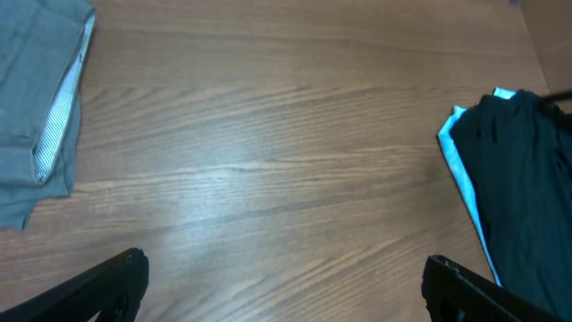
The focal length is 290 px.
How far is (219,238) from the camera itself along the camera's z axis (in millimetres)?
393

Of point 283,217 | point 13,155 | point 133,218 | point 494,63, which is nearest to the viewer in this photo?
point 13,155

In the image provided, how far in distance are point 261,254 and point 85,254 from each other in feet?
0.701

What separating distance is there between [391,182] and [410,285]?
17.9 cm

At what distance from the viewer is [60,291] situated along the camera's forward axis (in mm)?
64

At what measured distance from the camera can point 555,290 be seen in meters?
0.580

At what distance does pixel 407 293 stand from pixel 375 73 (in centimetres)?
40.6

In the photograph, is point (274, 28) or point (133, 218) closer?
point (133, 218)

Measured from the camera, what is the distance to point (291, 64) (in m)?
0.500

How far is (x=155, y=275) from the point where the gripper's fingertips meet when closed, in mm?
324

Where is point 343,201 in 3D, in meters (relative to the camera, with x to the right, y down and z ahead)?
(0.093, 0.066, 0.481)

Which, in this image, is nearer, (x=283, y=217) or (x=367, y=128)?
(x=283, y=217)

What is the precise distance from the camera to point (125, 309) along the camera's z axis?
0.084 meters

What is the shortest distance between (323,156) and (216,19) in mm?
280

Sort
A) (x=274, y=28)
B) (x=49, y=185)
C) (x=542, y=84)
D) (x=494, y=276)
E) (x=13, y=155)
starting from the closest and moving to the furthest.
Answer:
1. (x=13, y=155)
2. (x=49, y=185)
3. (x=274, y=28)
4. (x=494, y=276)
5. (x=542, y=84)

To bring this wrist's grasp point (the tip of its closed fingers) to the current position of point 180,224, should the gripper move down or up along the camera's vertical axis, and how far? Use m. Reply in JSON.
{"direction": "down", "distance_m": 0.049}

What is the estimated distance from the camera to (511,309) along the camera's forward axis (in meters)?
0.060

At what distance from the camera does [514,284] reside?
0.565m

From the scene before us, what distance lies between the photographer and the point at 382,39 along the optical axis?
601mm

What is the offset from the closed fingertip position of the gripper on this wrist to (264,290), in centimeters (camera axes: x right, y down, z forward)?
(-3.1, 14.4, 30.6)

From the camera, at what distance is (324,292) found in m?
0.434

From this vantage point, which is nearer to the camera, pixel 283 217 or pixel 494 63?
pixel 283 217

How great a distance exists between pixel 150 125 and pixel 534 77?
983 mm

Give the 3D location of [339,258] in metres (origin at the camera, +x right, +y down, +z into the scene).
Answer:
(0.082, 0.151, 0.455)

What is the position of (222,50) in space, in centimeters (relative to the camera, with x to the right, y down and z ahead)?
(-10.2, -17.5, 45.6)

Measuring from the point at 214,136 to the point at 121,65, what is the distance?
0.156m

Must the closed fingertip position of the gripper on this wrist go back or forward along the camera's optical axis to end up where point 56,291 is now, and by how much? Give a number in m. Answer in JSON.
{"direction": "back", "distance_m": 0.031}
